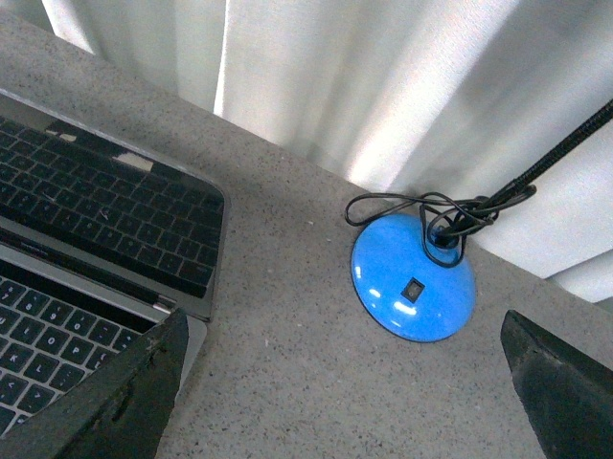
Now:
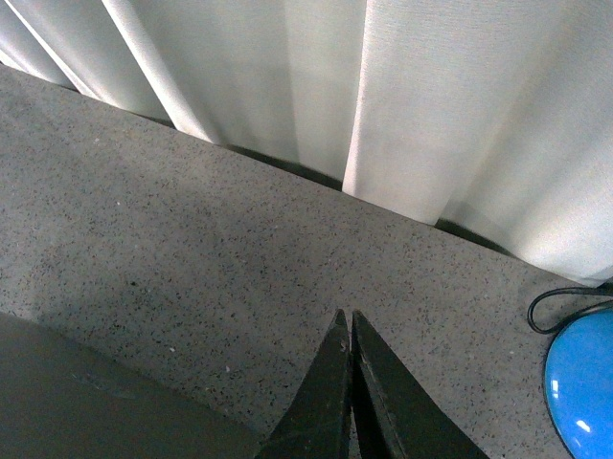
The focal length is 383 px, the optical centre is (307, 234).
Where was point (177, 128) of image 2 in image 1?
[56, 34]
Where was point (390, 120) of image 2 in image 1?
[248, 34]
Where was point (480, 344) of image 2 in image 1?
[309, 231]
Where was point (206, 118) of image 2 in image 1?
[89, 26]
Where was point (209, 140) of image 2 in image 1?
[90, 50]
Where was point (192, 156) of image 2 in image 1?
[71, 61]
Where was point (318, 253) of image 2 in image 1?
[185, 155]
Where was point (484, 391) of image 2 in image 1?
[308, 262]
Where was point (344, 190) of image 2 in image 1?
[214, 112]
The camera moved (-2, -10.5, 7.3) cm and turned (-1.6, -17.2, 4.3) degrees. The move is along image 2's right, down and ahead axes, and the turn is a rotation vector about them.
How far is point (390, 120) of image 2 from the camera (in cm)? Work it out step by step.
Same point in image 1: (248, 34)
Lens distortion: small
With the camera's turn undone = (248, 34) rotated by (1.6, 17.2, -4.3) degrees = (348, 22)
Disparity in y = 22 − 120 = -98 px
Pixels from centre = 22 − 234 = -212 px
Depth = (focal length × move down − pixels from centre × move ahead) / disparity = (383 × (-10.5) − (-212) × 7.3) / (-98) = (-4021.5 − (-1547.6)) / (-98) = -2473.9 / (-98) = 25.2 cm
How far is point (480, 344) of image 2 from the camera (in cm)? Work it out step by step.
Same point in image 1: (309, 231)
Lens distortion: small
With the camera's turn undone = (309, 231) rotated by (1.6, 17.2, -4.3) degrees = (427, 215)
Disparity in y = 215 − 344 = -129 px
Pixels from centre = 215 − 234 = -19 px
Depth = (focal length × move down − pixels from centre × move ahead) / disparity = (383 × (-10.5) − (-19) × 7.3) / (-129) = (-4021.5 − (-138.7)) / (-129) = -3882.8 / (-129) = 30.1 cm
